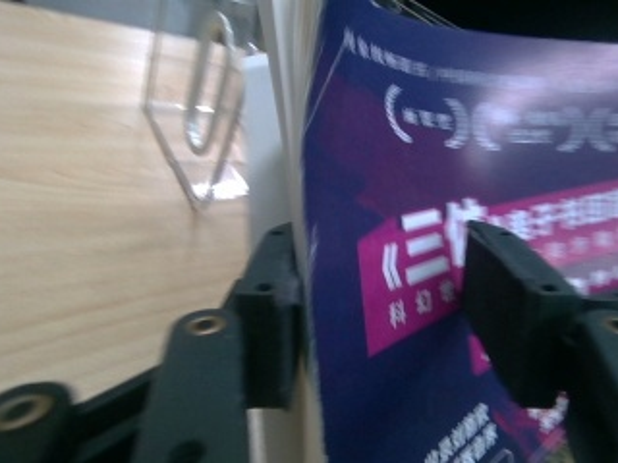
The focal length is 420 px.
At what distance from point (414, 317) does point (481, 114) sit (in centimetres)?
7.2

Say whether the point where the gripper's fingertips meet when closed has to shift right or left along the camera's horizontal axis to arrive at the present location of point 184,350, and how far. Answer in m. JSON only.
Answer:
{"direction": "left", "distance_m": 0.038}

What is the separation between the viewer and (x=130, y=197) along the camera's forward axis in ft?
0.858

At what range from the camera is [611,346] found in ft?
0.192

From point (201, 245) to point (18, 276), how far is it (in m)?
0.088

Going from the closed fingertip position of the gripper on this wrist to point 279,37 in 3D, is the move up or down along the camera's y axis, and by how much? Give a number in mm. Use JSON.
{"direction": "up", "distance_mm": 50}

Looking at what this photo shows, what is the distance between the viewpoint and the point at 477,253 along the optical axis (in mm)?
90

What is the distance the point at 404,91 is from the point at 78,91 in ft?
0.963

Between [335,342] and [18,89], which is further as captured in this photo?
[18,89]

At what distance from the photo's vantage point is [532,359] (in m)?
0.071

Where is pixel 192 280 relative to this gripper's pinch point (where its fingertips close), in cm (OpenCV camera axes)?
(-8.1, 1.9, 12.0)

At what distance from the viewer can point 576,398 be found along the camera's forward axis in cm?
6.5

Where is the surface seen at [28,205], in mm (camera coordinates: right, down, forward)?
(-146, -14, 229)

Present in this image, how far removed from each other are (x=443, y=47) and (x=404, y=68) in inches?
0.79

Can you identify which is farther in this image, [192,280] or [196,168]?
[196,168]

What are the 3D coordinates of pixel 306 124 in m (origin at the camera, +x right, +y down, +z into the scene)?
(0.000, -0.024, 0.094)

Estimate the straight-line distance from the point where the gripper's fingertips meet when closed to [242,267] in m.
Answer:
0.154

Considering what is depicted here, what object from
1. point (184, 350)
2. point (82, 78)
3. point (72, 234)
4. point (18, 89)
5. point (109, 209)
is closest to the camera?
point (184, 350)

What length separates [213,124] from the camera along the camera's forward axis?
0.803 ft

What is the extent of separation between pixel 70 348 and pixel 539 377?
0.182 meters

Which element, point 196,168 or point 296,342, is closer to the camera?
point 296,342

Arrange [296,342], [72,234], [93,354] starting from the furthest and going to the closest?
[72,234]
[93,354]
[296,342]

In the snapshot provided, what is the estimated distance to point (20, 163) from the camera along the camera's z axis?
0.249 m

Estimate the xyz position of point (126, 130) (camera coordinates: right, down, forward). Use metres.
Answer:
(-0.130, -0.073, 0.310)

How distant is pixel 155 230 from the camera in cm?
25.0

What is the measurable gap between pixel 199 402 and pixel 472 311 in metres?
0.064

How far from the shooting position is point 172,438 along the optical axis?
0.164 ft
